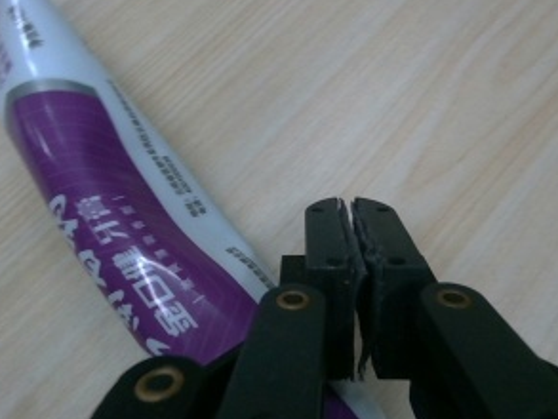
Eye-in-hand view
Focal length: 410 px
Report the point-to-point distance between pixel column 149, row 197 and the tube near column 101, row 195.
11mm
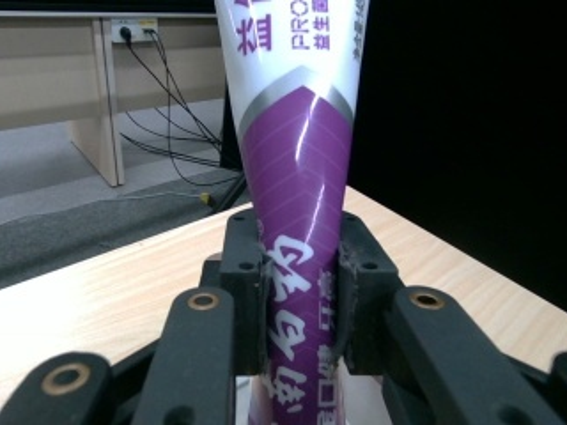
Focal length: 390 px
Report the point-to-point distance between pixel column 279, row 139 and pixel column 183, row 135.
2106mm
